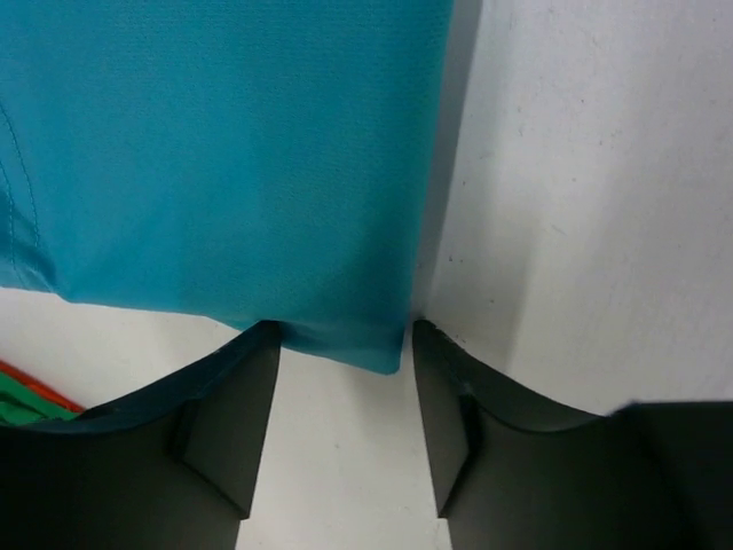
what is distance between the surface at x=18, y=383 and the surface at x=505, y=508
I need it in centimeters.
40.0
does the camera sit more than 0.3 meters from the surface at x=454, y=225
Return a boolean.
false
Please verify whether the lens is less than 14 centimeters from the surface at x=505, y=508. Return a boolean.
true
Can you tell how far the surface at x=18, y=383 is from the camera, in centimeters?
34.1
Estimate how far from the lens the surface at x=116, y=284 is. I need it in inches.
6.4
